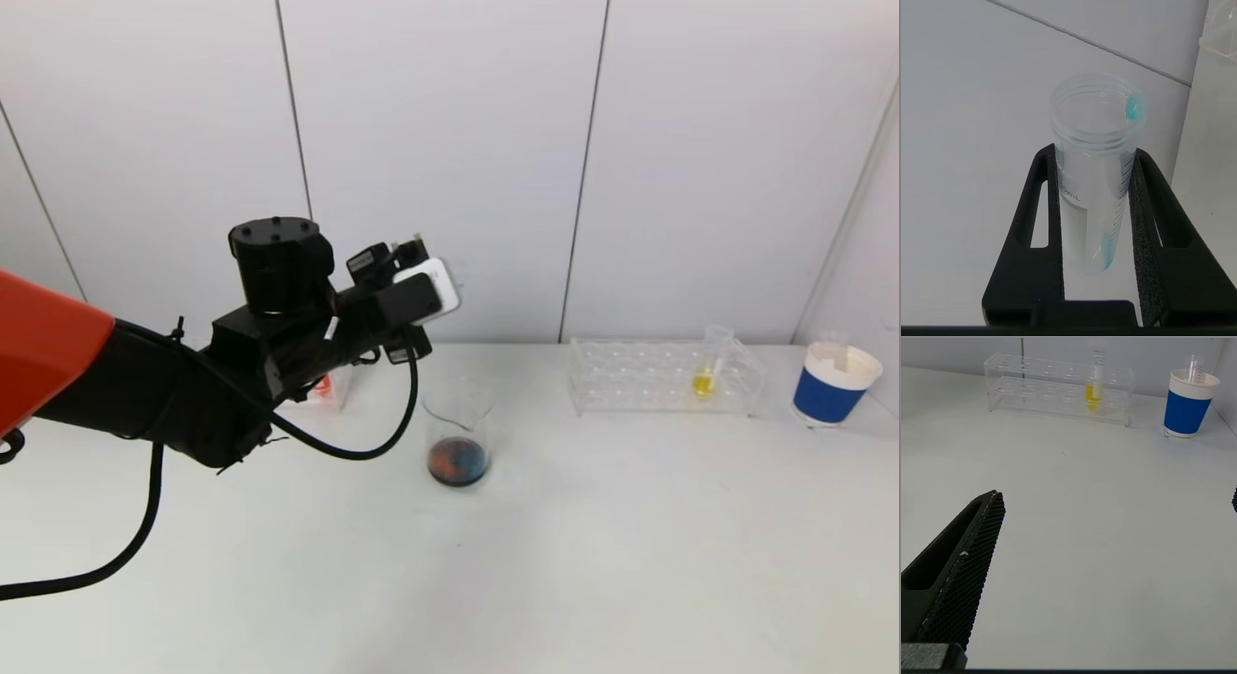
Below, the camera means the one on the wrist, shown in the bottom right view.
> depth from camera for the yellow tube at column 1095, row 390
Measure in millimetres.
491 mm
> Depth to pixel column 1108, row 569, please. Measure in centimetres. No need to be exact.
27 cm
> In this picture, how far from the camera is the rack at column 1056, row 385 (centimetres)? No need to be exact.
63 cm
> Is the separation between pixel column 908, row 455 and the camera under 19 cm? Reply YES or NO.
NO
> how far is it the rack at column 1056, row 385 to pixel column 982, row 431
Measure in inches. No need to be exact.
10 in
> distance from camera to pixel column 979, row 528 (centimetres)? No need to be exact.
10 cm
